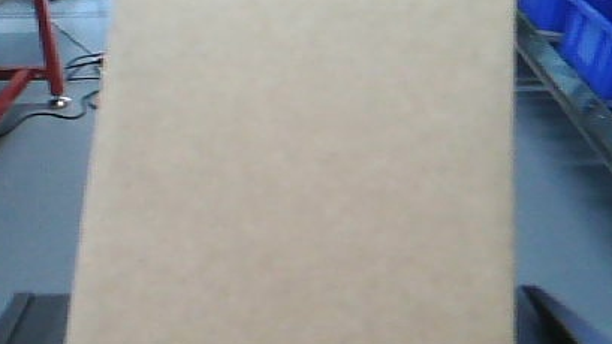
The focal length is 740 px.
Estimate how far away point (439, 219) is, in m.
0.078
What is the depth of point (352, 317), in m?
0.077
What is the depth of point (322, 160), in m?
0.079
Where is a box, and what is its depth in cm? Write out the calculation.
Position in the image: (297, 163)
Opposite edges: (90, 160), (512, 163)
Size in pixels = sqrt((512 - 90)^2 + (163 - 160)^2) = 422 px
True size ≈ 4.6 cm
Distance = focal length * true size / size in pixels = 740 * 4.6 / 422 = 8.1 cm
